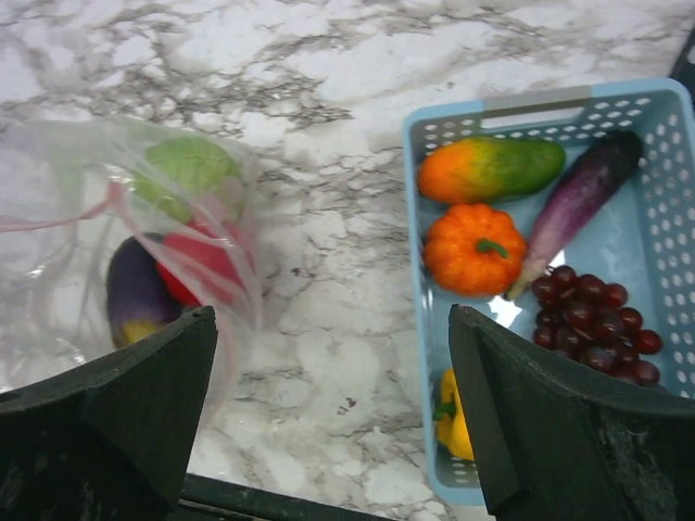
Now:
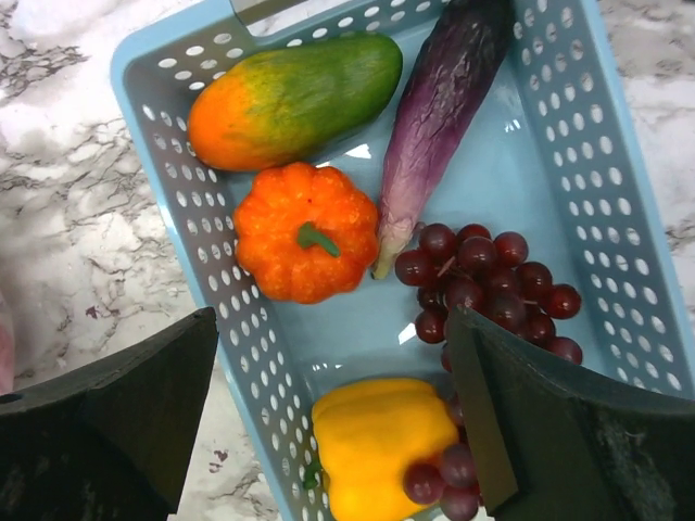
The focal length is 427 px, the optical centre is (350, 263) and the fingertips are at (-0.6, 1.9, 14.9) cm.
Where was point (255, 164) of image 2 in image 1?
[456, 198]
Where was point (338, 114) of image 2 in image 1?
[520, 181]
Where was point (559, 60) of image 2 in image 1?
[670, 181]
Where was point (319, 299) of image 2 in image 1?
[478, 289]
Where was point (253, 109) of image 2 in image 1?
[473, 163]
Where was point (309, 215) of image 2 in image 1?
[486, 234]
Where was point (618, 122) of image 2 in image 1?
out of view
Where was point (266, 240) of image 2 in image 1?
[456, 242]
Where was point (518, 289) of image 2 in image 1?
[617, 322]
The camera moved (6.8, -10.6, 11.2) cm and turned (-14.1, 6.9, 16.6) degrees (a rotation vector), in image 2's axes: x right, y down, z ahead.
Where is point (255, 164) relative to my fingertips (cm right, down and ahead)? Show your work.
Same point in image 1: (456, 198)
Lens distortion: small
Without the rotation = (456, 198) rotated by (14.1, -6.9, -16.6) degrees = (369, 65)
Shift in x = 369 - 255 = 114 px
Pixels from centre = 369 - 350 = 19 px
Depth = (focal length * move right - pixels from centre * move ahead) / shift = (427 * 6.8 - 19 * 11.2) / 114 = (2903.6 - 212.8) / 114 = 2690.8 / 114 = 23.6 cm
Right of the camera = (x - centre x) * depth / focal length = (255 - 350) * 23.6 / 427 = -5.3 cm
Down from the camera = (y - centre y) * depth / focal length = (164 - 263) * 23.6 / 427 = -5.5 cm
Offset = (right, down, depth) - fingertips = (-5.3, -5.5, 23.6) - (-0.6, 1.9, 14.9) = (-4.7, -7.4, 8.7) cm
If I closed now, would that point be between the fingertips? no
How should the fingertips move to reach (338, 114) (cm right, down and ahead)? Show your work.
Same point in image 1: (520, 181)
Lens distortion: small
Without the rotation = (520, 181) rotated by (14.1, -6.9, -16.6) degrees = (429, 29)
Shift in x = 429 - 338 = 91 px
Pixels from centre = 429 - 350 = 79 px
Depth = (focal length * move right - pixels from centre * move ahead) / shift = (427 * 6.8 - 79 * 11.2) / 91 = (2903.6 - 884.8) / 91 = 2018.8 / 91 = 22.2 cm
Right of the camera = (x - centre x) * depth / focal length = (338 - 350) * 22.2 / 427 = -0.6 cm
Down from the camera = (y - centre y) * depth / focal length = (114 - 263) * 22.2 / 427 = -7.7 cm
Offset = (right, down, depth) - fingertips = (-0.6, -7.7, 22.2) - (-0.6, 1.9, 14.9) = (0.0, -9.6, 7.3) cm
If I closed now, would that point be between the fingertips? no
